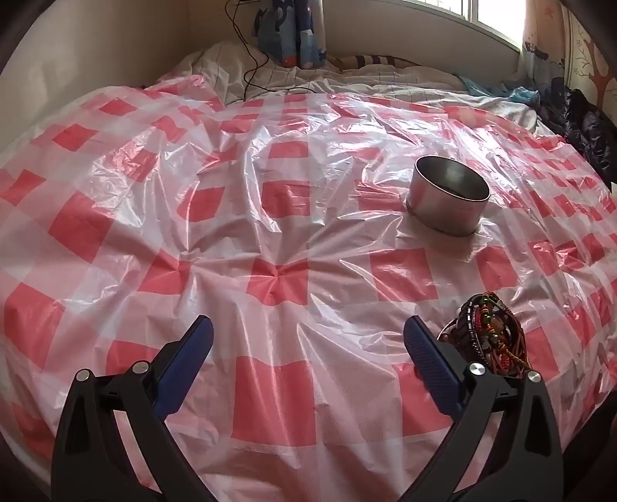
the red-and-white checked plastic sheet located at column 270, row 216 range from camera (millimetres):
252
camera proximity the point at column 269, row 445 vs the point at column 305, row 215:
point at column 269, row 445
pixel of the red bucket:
Not in this picture
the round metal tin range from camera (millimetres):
196
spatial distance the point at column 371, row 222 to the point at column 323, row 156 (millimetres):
136
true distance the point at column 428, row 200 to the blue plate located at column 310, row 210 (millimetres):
Not in the image
